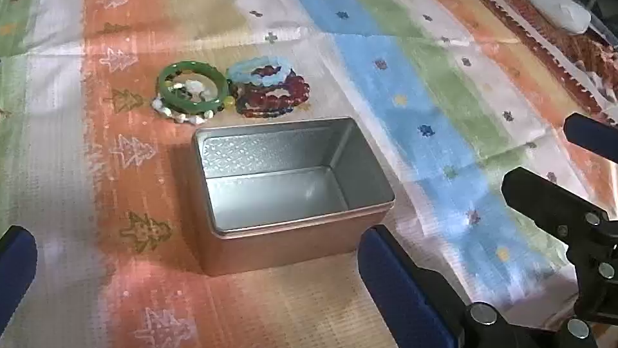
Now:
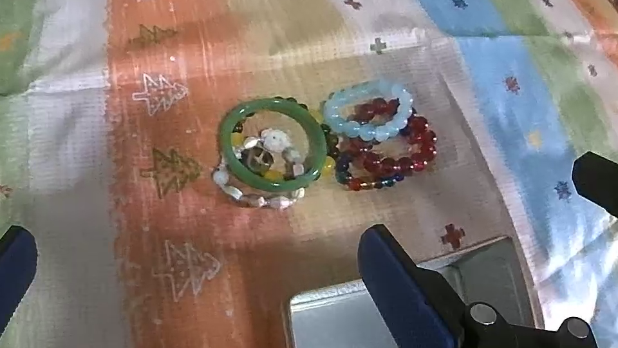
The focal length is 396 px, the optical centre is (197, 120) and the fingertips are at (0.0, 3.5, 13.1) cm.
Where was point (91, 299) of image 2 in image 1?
[66, 167]
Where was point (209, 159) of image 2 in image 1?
[150, 95]
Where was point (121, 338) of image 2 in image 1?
[85, 188]
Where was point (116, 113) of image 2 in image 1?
[88, 69]
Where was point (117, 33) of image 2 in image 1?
[89, 26]
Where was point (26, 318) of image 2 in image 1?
[15, 184]
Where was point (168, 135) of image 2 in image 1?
[123, 81]
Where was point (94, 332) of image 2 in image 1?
[66, 187]
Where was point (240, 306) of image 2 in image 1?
[169, 178]
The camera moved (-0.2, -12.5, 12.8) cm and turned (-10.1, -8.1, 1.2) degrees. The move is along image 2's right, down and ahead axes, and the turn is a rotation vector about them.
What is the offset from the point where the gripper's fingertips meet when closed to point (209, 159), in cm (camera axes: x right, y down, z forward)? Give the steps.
In image 1: (150, 95)
Lens distortion: small
With the camera's turn undone = (150, 95) rotated by (10.1, 8.1, -1.2) degrees = (205, 24)
Disparity in y = 24 - 159 = -135 px
Pixels from centre = 24 - 120 = -96 px
Depth = (focal length * move down - pixels from centre * move ahead) / disparity = (396 * (-12.5) - (-96) * 12.8) / (-135) = (-4950 - (-1228.8)) / (-135) = -3721.2 / (-135) = 27.6 cm
Right of the camera = (x - centre x) * depth / focal length = (209 - 197) * 27.6 / 396 = 0.8 cm
Down from the camera = (y - centre y) * depth / focal length = (159 - 120) * 27.6 / 396 = 2.7 cm
Offset = (right, down, depth) - fingertips = (0.8, 2.7, 27.6) - (0.0, 3.5, 13.1) = (0.8, -0.8, 14.5) cm
If I closed now, would that point be between the fingertips? no
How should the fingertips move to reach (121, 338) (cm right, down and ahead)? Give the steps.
In image 1: (85, 188)
Lens distortion: too large to triangulate
Depth ~ 20.5 cm
Right of the camera ~ -4.5 cm
Down from the camera ~ 12.8 cm
Offset = (right, down, depth) - fingertips = (-4.5, 12.8, 20.5) - (0.0, 3.5, 13.1) = (-4.5, 9.3, 7.4) cm
If I closed now, would that point be between the fingertips? no
